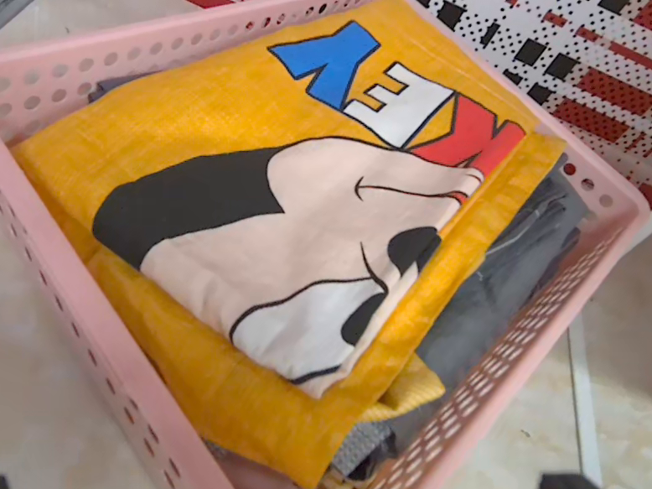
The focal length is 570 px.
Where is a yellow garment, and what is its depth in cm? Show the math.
Position in the image: (221, 105)
Endpoints: (145, 78), (428, 327)
Size in pixels = √((428 - 145)² + (327 - 78)²) = 377 px
Physical size ≈ 18.5 cm
Distance = focal length · physical size / size in pixels = 570 · 18.5 / 377 = 28.0 cm
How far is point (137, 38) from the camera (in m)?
0.32
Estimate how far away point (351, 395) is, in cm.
21.4
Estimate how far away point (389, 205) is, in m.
0.28
